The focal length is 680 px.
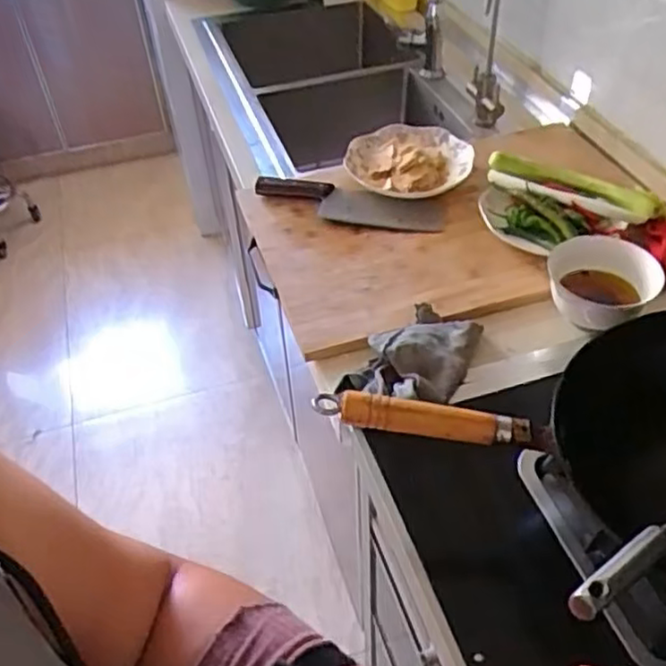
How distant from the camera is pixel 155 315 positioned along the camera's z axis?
7.030 feet

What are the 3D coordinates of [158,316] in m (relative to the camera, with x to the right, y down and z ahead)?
(-0.545, -0.052, 2.134)

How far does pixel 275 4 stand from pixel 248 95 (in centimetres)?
32.0

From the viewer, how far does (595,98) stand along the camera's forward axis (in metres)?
1.169

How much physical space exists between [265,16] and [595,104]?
2.621ft

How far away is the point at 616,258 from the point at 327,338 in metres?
0.374

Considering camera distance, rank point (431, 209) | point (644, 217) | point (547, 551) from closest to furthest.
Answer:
point (547, 551) < point (644, 217) < point (431, 209)

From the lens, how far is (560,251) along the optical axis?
87.2 cm

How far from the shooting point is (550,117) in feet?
4.126

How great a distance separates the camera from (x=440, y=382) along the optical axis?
0.786m

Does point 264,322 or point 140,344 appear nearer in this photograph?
point 264,322

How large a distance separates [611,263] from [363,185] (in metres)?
0.383

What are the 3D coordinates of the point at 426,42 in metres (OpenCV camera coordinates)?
(0.181, -0.563, 1.321)

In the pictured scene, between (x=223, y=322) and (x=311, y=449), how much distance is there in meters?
0.468

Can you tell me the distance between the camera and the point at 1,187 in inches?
89.03

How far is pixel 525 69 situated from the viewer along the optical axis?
4.262 feet

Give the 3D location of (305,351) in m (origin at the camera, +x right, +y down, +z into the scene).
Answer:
(-0.034, 0.023, 0.847)

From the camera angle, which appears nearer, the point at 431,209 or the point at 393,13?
the point at 431,209

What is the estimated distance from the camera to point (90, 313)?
218.2cm

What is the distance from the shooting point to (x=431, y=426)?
592 mm

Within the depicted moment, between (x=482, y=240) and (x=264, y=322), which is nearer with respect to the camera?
(x=482, y=240)

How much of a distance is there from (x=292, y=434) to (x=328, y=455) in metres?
0.162

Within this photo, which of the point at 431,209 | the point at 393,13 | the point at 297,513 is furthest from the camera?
the point at 393,13
